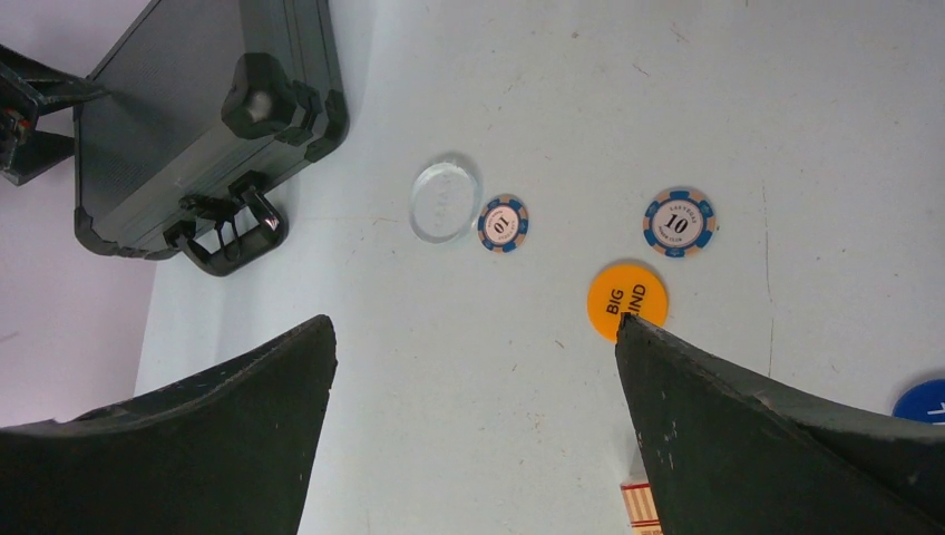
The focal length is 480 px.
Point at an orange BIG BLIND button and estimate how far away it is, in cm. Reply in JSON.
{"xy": [627, 292], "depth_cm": 29.4}
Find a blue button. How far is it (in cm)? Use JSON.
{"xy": [919, 406], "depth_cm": 21.9}
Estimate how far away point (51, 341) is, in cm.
58.5
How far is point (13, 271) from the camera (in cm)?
54.5
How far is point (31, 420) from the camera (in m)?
0.581
